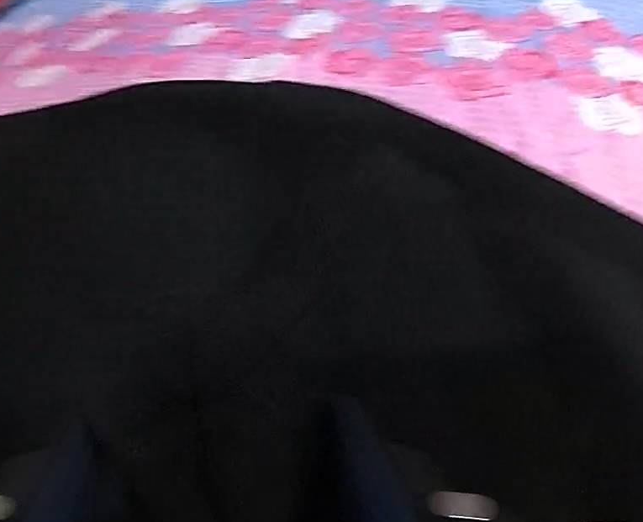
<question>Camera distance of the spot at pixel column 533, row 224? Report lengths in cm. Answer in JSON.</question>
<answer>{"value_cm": 15.6}</answer>
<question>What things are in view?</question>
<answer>Black fabric, pink floral cloth, gripper parts</answer>
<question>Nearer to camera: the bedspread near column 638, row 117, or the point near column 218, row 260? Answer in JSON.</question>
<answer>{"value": "point near column 218, row 260"}</answer>
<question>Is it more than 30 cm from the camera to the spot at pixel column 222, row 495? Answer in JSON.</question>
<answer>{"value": false}</answer>
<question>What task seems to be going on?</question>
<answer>Probably handling or folding black fabric</answer>
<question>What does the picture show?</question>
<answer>A large piece of black fabric lies on a pink cloth with a pattern of pink and white flowers and some blue, with parts of the gripper at the bottom edge.</answer>
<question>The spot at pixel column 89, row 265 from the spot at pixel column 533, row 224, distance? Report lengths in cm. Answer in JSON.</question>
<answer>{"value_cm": 15.3}</answer>
